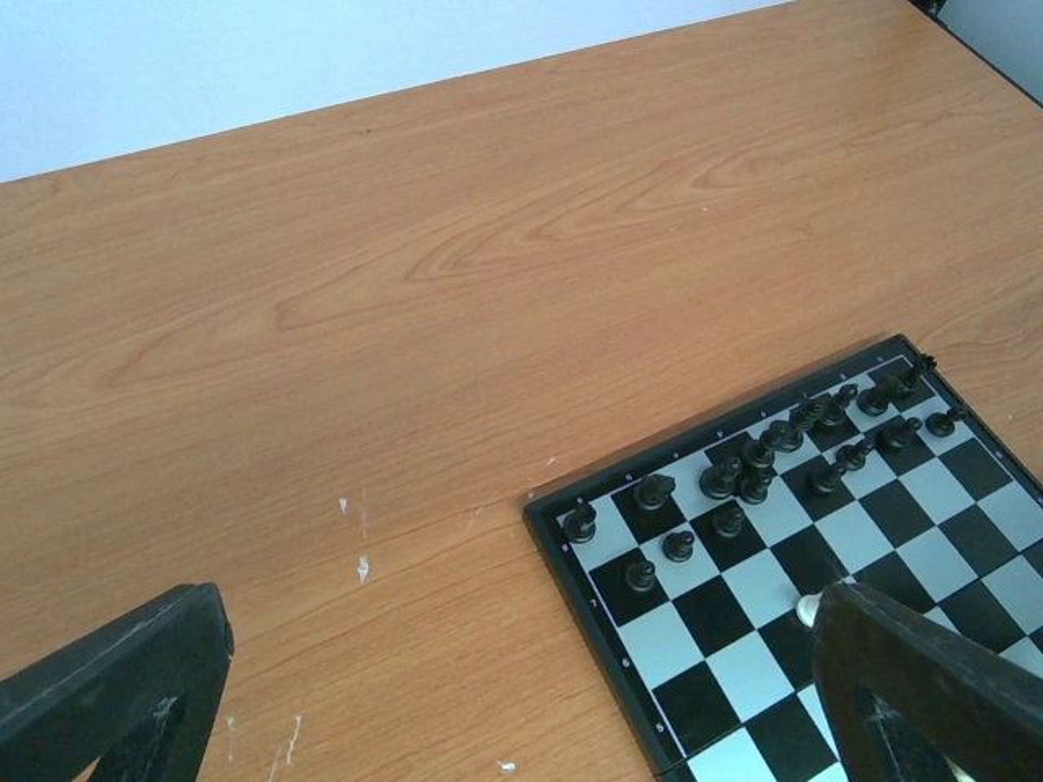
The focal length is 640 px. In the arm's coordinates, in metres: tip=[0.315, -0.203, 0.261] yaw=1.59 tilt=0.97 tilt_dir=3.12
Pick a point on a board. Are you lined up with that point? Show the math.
Board: at (936, 525)
Going straight down, the gripper lands at: (490, 727)
Error right in the picture: about 0.247 m
Error up in the picture: about 0.098 m
Picture right, in the arm's axes = (cos(yaw), sin(yaw)) = (cos(1.59), sin(1.59)) = (-0.019, 1.000)
Picture up, in the arm's axes = (-sin(yaw), cos(yaw)) = (-1.000, -0.019)
Move = error right * picture right + error up * picture up = 0.247 * (-0.019, 1.000) + 0.098 * (-1.000, -0.019) = (-0.103, 0.245) m
Target = tip + move = (0.315, -0.203) + (-0.103, 0.245) = (0.212, 0.042) m
Distance to move = sqrt((-0.103)^2 + 0.245^2) = 0.266 m
Lined up (within 0.02 m)? 0.266 >= 0.02, so no
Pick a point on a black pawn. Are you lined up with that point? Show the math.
Black pawn: at (580, 525)
Going straight down, the gripper lands at: (490, 727)
Error right in the picture: about 0.045 m
Error up in the picture: about 0.093 m
Picture right, in the arm's axes = (cos(yaw), sin(yaw)) = (cos(1.59), sin(1.59)) = (-0.019, 1.000)
Picture up, in the arm's axes = (-sin(yaw), cos(yaw)) = (-1.000, -0.019)
Move = error right * picture right + error up * picture up = 0.045 * (-0.019, 1.000) + 0.093 * (-1.000, -0.019) = (-0.094, 0.043) m
Target = tip + move = (0.315, -0.203) + (-0.094, 0.043) = (0.221, -0.160) m
Distance to move = sqrt((-0.094)^2 + 0.043^2) = 0.103 m
Lined up (within 0.02 m)? 0.103 >= 0.02, so no
